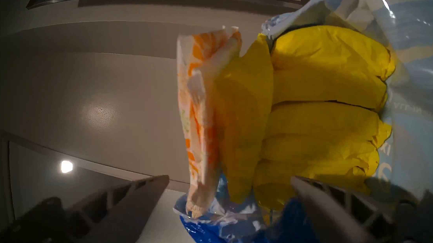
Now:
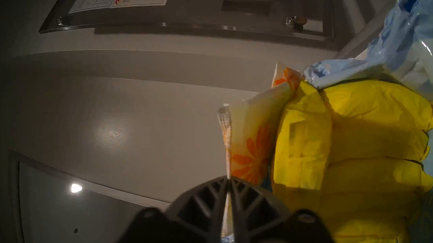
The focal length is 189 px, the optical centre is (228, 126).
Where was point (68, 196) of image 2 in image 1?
[58, 173]
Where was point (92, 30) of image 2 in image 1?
[76, 2]
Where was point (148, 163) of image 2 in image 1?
[134, 138]
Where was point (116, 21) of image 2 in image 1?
out of view
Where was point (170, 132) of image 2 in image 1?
[155, 108]
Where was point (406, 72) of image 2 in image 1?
[350, 10]
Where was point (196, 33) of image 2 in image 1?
[177, 2]
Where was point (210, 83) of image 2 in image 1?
hidden
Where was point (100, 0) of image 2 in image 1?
out of view
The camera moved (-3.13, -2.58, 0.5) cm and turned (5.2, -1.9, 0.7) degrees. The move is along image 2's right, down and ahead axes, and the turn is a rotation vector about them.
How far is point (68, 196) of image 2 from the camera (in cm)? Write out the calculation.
Match in image 1: (58, 173)
Lens distortion: too large to triangulate
Depth by eye ~ 169.8 cm
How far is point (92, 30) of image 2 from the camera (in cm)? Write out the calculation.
Match in image 1: (76, 2)
Lens distortion: too large to triangulate
Depth by eye ~ 45.2 cm
